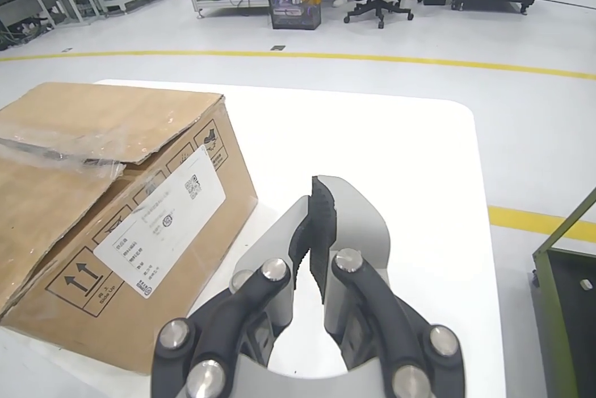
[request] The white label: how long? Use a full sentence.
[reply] In the real world, the longest dimension of the white label is about 0.121 meters.
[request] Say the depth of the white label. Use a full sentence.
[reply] The white label sits 0.227 meters from the camera.
